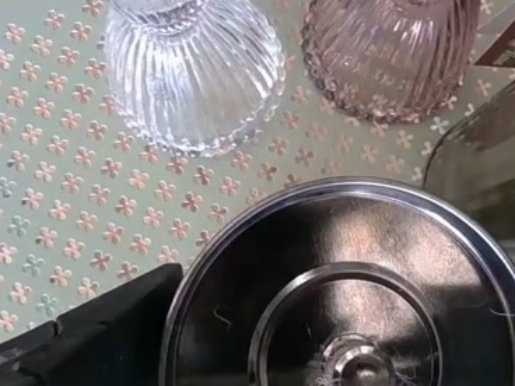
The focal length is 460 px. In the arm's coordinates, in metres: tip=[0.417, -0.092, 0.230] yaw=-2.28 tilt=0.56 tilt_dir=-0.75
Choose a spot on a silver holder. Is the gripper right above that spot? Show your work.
Silver holder: at (353, 326)
Where the gripper would land: (346, 296)
Gap right in the picture ≈ -0.001 m
Gap up in the picture ≈ -0.006 m
Picture right, in the arm's axes = (cos(yaw), sin(yaw)) = (cos(-2.28), sin(-2.28)) = (-0.651, -0.759)
Picture up, in the arm's axes = (-sin(yaw), cos(yaw)) = (0.759, -0.651)
Move = gap right × picture right + gap up × picture up = -0.001 × (-0.651, -0.759) + (-0.006) × (0.759, -0.651) = (-0.004, 0.005) m
Target = tip + move = (0.417, -0.092) + (-0.004, 0.005) = (0.413, -0.087) m
Length of the move = √((-0.004)² + 0.005²) = 0.006 m
Lined up (within 0.02 m)? 0.006 < 0.02, so yes
